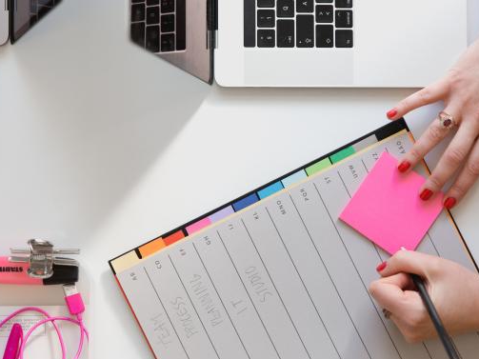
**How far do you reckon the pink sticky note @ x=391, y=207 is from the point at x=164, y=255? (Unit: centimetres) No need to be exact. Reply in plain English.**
A straight line from the pink sticky note @ x=391, y=207 to the point at x=164, y=255 would be 22 cm long.

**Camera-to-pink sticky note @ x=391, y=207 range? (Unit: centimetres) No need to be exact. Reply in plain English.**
Measured from the camera, the pink sticky note @ x=391, y=207 is 84 cm away.

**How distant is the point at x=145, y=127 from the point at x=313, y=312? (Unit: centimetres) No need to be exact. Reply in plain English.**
A straight line from the point at x=313, y=312 to the point at x=145, y=127 would be 24 cm long.

